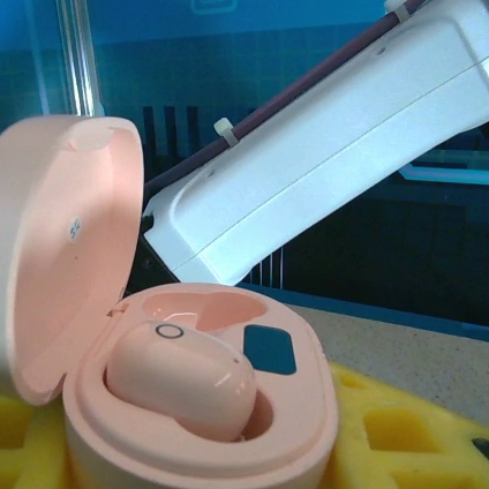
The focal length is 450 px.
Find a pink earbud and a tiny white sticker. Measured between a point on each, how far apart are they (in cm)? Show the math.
Pink earbud: pixel (179, 373), depth: about 5.5 cm
Tiny white sticker: pixel (74, 228), depth: about 7.8 cm
Gap across the image: about 2.6 cm
Depth gap = 7.8 - 5.5 = 2.3 cm
Straight-line distance = sqrt(gap across the image^2 + depth gap^2) = sqrt(2.6^2 + 2.3^2) = 3.5 cm
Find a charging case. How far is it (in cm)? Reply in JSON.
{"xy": [46, 226], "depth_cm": 6.7}
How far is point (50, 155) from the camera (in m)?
0.051
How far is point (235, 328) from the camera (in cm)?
7.9
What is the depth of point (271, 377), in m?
0.063
